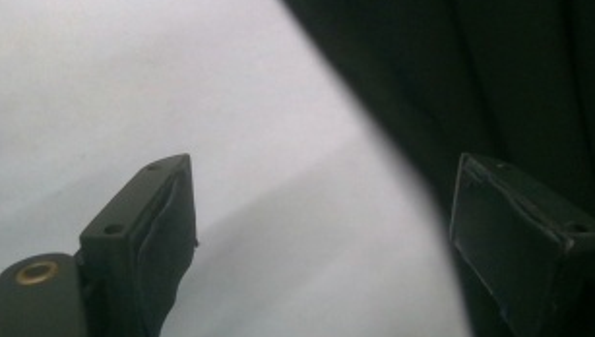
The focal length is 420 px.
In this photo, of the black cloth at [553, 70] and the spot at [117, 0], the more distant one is the black cloth at [553, 70].
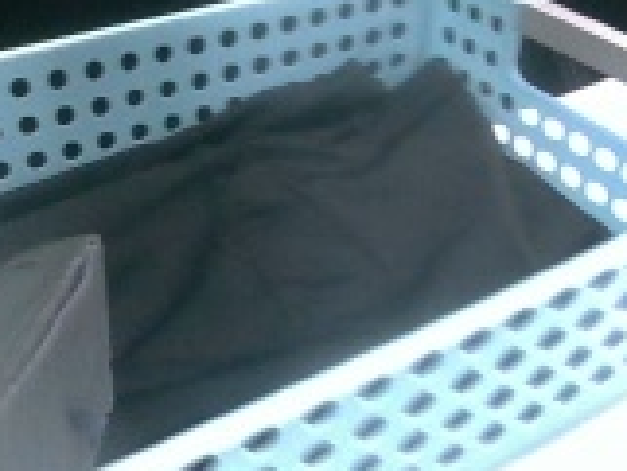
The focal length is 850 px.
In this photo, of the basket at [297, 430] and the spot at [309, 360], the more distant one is the spot at [309, 360].
